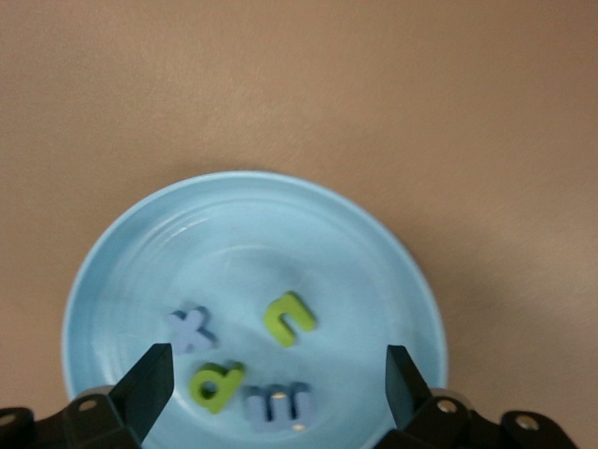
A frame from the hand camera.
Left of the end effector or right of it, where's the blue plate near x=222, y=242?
left

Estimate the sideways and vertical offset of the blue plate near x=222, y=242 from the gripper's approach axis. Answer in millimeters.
left 34 millimeters; up 51 millimeters

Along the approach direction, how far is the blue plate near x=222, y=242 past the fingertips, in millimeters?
~42 millimeters

